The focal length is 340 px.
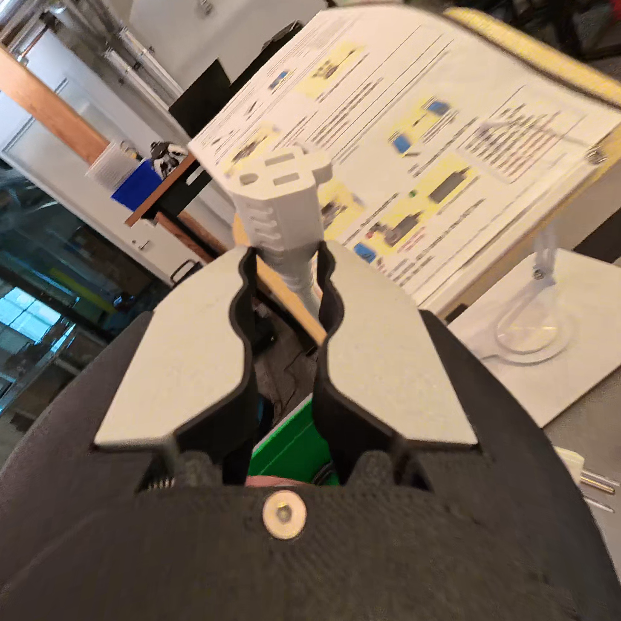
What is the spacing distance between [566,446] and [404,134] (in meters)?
0.329

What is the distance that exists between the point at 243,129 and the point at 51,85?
12.389 ft

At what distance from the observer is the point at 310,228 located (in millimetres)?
115

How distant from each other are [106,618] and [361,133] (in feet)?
1.254

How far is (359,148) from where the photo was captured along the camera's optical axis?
343 millimetres

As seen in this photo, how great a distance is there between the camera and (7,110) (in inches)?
107.66

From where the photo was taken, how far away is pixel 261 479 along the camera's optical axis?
0.442m

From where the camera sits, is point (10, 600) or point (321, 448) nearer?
point (10, 600)

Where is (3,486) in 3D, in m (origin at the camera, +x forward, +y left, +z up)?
(0.056, 0.050, -0.028)

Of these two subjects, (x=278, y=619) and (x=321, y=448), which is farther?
(x=321, y=448)

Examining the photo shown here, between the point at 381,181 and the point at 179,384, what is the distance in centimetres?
31.5

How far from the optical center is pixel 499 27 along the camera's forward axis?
1.054 ft

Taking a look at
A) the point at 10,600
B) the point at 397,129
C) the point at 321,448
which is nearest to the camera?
the point at 10,600

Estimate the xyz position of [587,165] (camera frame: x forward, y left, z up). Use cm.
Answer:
(27.7, -21.9, 11.7)

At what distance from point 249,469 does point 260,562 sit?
0.448 m

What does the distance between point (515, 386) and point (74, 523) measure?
1.412ft

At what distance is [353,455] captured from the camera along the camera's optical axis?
0.251 feet

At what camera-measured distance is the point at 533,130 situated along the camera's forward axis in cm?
30.5

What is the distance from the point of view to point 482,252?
30.5 cm

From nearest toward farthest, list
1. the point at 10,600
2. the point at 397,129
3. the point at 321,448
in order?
1. the point at 10,600
2. the point at 397,129
3. the point at 321,448

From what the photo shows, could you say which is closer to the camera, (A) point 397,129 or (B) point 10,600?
(B) point 10,600

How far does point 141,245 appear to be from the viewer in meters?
3.688

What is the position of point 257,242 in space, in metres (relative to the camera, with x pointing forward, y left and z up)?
(0.122, 0.020, 0.025)
